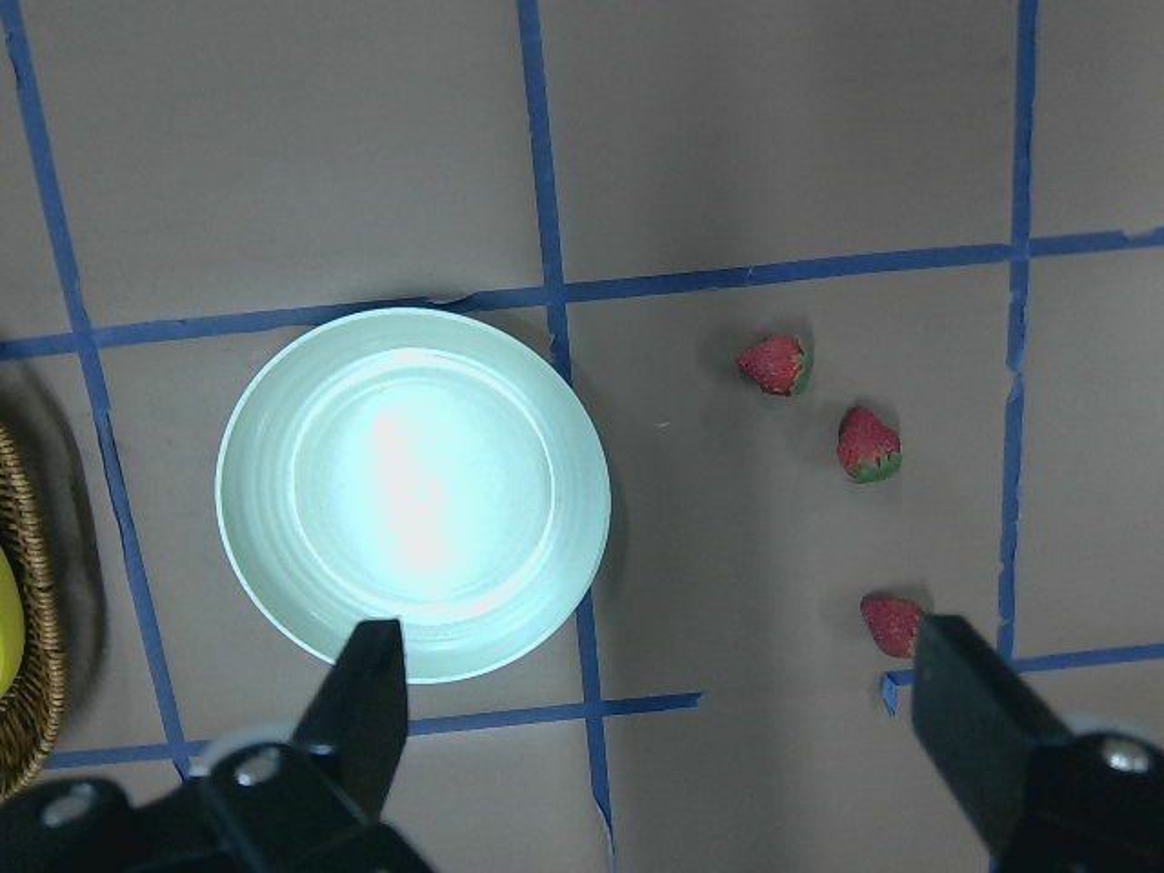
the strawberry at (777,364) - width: 37 mm
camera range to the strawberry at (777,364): 419 mm
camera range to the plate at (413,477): 448 mm
